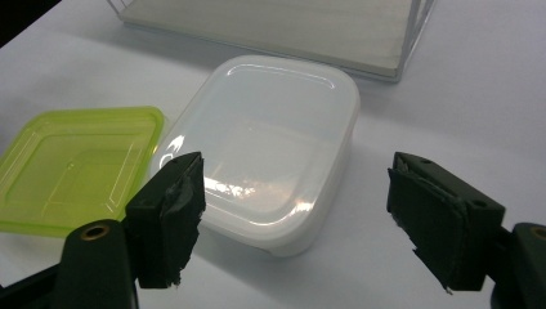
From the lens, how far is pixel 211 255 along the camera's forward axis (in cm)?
21.2

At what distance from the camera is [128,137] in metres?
0.289

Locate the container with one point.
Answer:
[273,140]

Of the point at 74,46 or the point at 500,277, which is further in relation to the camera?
the point at 74,46

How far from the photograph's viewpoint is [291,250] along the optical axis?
0.192 m

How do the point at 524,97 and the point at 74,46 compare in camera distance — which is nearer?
the point at 524,97

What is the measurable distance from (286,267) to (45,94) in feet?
1.245

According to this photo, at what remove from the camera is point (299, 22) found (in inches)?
12.00

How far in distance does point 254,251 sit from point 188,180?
0.452ft

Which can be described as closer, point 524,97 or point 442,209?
point 442,209

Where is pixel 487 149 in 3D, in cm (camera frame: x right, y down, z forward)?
(16.2, -0.3, 20.9)

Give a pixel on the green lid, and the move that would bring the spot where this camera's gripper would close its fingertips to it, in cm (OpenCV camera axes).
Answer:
(80, 165), offset (-20.5, 0.5, 17.2)

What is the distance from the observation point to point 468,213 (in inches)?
2.60

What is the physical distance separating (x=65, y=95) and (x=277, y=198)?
0.345m

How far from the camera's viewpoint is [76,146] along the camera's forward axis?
0.300m

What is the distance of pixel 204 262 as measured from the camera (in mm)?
210

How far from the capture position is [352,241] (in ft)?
0.644

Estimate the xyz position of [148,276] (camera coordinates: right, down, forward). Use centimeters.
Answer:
(-3.1, 3.1, 7.0)

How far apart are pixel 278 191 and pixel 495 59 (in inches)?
9.39
